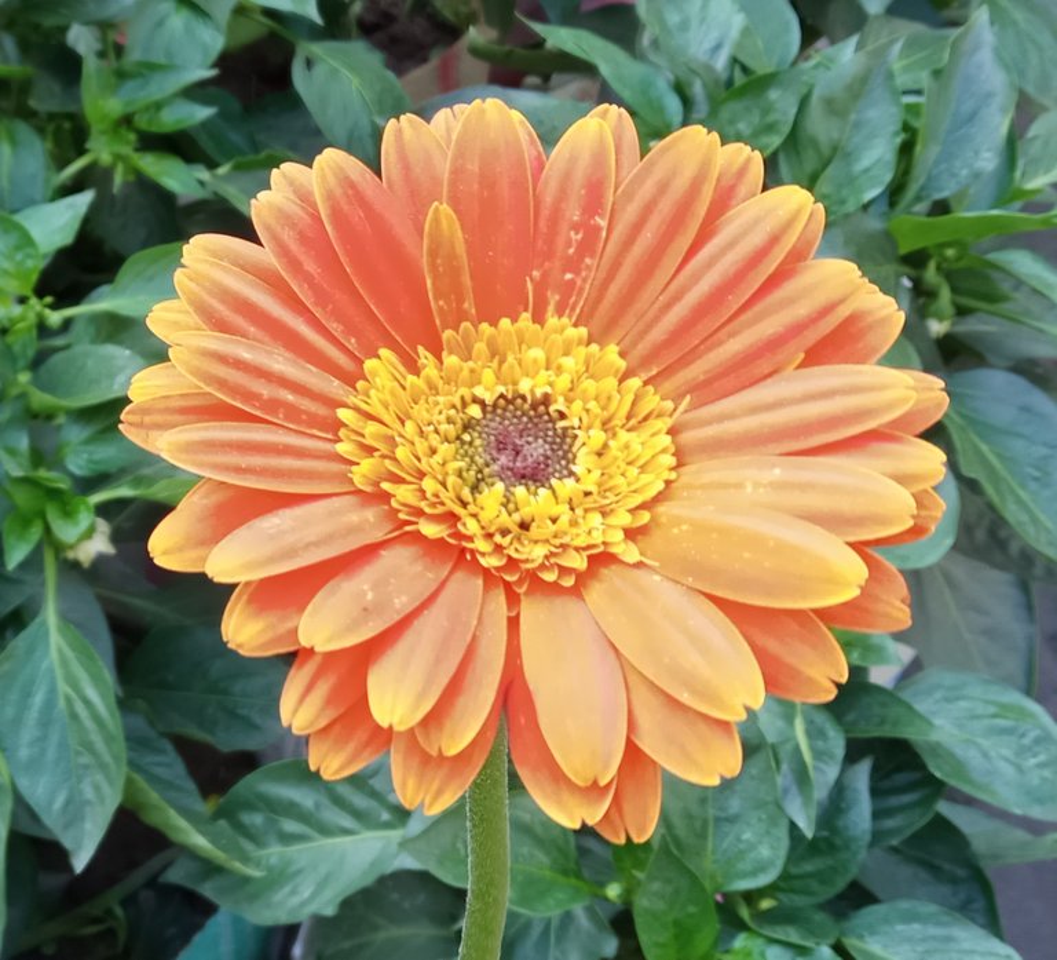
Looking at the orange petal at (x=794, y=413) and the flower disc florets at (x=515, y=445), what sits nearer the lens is the orange petal.
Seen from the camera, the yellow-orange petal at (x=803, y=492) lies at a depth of 7.7 in.
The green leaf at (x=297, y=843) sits 11.3 in from the camera.
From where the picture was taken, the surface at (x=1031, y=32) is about 13.1 in away.
